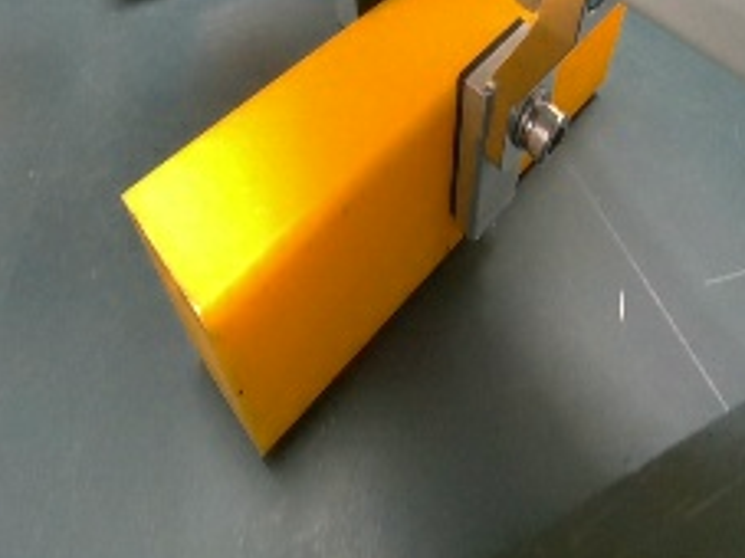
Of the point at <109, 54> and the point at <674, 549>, the point at <109, 54> is lower.
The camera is 12.6 cm above the table.
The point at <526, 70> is 4.7 cm above the table.
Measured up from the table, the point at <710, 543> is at 2.7 cm.
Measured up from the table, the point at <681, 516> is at 2.1 cm.
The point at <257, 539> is 0.0 cm above the table.
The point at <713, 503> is 2.2 cm above the table.
